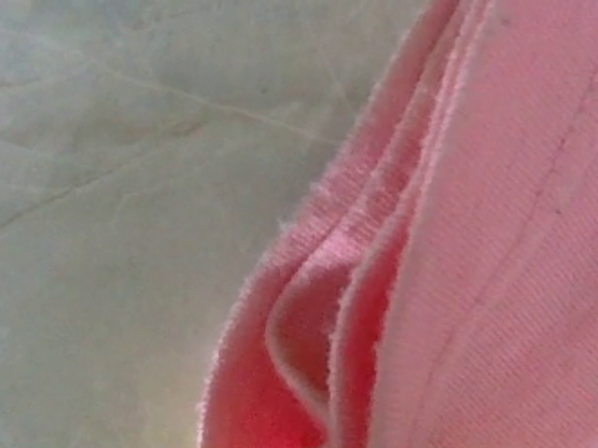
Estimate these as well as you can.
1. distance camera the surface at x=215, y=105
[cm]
Maybe 7.2 cm.
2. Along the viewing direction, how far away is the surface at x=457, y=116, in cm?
6.6 cm, roughly.
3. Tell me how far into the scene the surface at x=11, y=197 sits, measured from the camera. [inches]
Somewhere near 2.8 in.
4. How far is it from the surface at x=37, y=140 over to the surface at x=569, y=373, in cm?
~6.2 cm
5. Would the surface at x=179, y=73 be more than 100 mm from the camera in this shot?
no
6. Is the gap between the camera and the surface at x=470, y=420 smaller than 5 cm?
no
